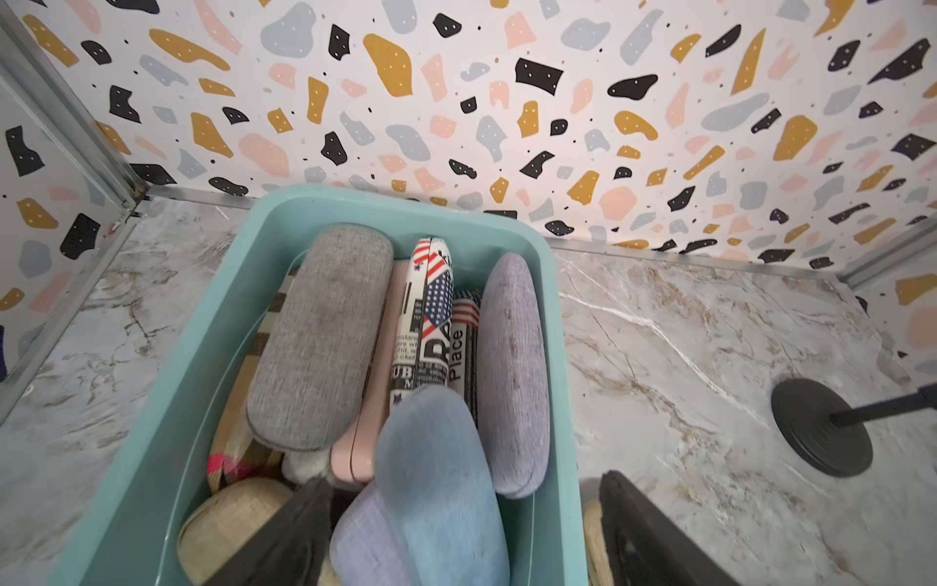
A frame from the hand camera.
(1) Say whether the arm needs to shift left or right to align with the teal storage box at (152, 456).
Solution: Left, as far as I can tell.
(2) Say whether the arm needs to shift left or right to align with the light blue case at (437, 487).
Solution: Left, as far as I can tell.
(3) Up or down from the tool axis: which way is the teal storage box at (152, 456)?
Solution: It's down.
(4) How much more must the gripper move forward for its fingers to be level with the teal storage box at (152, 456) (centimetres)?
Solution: 5.0 centimetres from the fingertips.
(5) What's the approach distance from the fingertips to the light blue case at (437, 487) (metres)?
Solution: 0.041 metres more.
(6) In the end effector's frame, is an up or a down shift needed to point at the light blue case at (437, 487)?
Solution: Move the gripper down.
